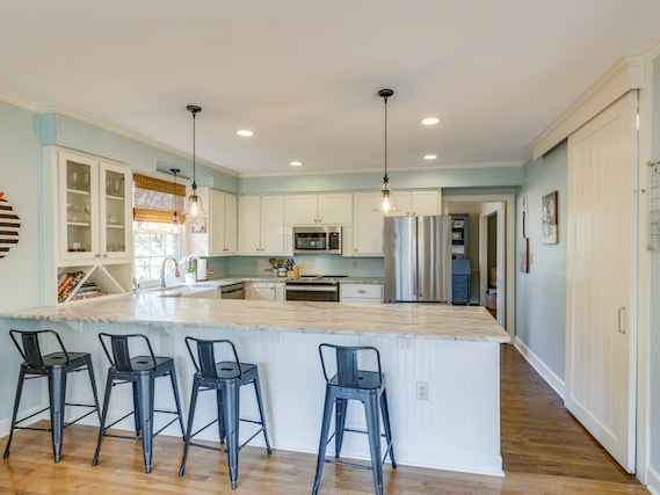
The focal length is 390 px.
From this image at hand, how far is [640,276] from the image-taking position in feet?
7.00

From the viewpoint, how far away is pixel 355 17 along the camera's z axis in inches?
69.8

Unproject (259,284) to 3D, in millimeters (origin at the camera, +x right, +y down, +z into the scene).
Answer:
(-943, 498, 5321)

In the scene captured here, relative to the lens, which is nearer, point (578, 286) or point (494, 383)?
point (494, 383)

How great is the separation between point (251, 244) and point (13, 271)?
3041 mm

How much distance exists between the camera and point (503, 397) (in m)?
3.45

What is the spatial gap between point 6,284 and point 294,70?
2447 mm

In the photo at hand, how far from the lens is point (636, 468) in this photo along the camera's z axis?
7.19 feet

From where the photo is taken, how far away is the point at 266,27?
186cm

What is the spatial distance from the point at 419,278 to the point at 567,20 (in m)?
3.10

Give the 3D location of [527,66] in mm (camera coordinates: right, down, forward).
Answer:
(1131, -1036, 2218)

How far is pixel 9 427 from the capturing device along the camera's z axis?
2850 mm

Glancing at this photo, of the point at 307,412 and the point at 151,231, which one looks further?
the point at 151,231

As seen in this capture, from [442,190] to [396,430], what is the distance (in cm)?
345

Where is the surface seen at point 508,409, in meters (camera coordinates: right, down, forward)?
(1.47, 1.33, 3.18)

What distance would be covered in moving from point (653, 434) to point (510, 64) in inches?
85.0

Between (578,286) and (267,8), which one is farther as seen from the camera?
(578,286)

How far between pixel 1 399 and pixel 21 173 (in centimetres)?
159

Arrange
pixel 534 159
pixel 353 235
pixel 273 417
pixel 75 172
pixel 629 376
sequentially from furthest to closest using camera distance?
pixel 353 235 → pixel 534 159 → pixel 75 172 → pixel 273 417 → pixel 629 376

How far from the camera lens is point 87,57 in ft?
7.20

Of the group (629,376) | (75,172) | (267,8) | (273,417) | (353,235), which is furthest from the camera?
(353,235)

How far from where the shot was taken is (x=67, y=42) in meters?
2.03

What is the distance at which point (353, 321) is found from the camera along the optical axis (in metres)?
2.40
